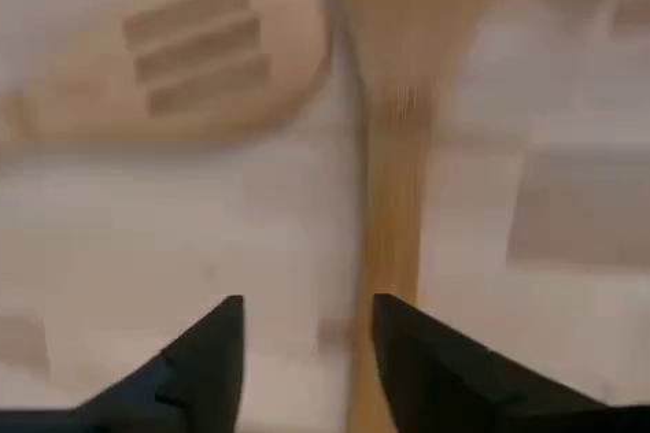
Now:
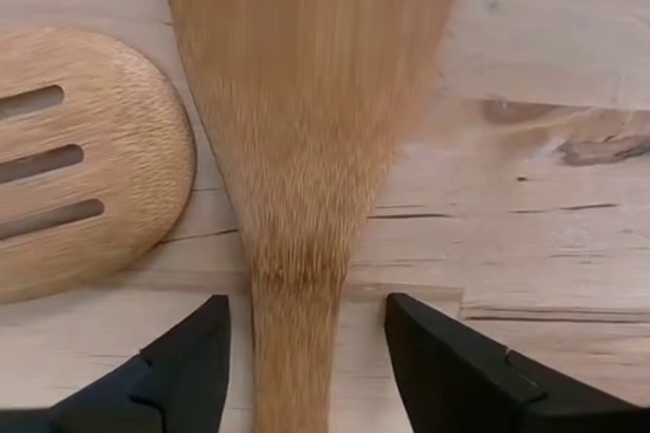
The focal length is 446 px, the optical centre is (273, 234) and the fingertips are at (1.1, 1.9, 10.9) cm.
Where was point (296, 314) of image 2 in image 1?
[401, 149]
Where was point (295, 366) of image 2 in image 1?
[398, 194]
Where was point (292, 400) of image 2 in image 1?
[394, 224]
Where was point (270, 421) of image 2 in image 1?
[378, 240]
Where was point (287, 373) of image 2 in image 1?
[392, 199]
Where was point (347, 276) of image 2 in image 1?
[437, 120]
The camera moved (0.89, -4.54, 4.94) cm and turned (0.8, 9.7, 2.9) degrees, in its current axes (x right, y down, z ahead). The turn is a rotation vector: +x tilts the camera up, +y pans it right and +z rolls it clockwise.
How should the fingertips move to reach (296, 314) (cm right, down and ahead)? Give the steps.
Match in image 1: (401, 149)
Lens distortion: small
With the camera's turn undone = (401, 149) rotated by (-0.8, -9.7, -2.9) degrees = (318, 154)
Shift in y = 154 − 314 = -160 px
Pixels from centre = 154 − 234 = -80 px
Depth = (focal length × move down − pixels from centre × move ahead) ÷ shift = (446 × (-4.54) − (-80) × 4.94) ÷ (-160) = (-2024.84 − (-395.2)) ÷ (-160) = -1629.64 ÷ (-160) = 10.2 cm
Right of the camera = (x − centre x) × depth ÷ focal length = (296 − 273) × 10.2 ÷ 446 = 0.5 cm
Down from the camera = (y − centre y) × depth ÷ focal length = (314 − 234) × 10.2 ÷ 446 = 1.8 cm
Offset = (right, down, depth) − fingertips = (0.5, 1.8, 10.2) − (1.1, 1.9, 10.9) = (-0.6, -0.1, -0.7) cm
Between the fingers? yes
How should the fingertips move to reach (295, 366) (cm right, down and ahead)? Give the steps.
Match in image 1: (398, 194)
Lens distortion: small
With the camera's turn undone = (398, 194) rotated by (-0.8, -9.7, -2.9) degrees = (318, 197)
Shift in y = 197 − 366 = -169 px
Pixels from centre = 197 − 234 = -37 px
Depth = (focal length × move down − pixels from centre × move ahead) ÷ shift = (446 × (-4.54) − (-37) × 4.94) ÷ (-169) = (-2024.84 − (-182.78)) ÷ (-169) = -1842.06 ÷ (-169) = 10.9 cm
Right of the camera = (x − centre x) × depth ÷ focal length = (295 − 273) × 10.9 ÷ 446 = 0.5 cm
Down from the camera = (y − centre y) × depth ÷ focal length = (366 − 234) × 10.9 ÷ 446 = 3.2 cm
Offset = (right, down, depth) − fingertips = (0.5, 3.2, 10.9) − (1.1, 1.9, 10.9) = (-0.6, 1.3, 0.0) cm
Between the fingers? maybe
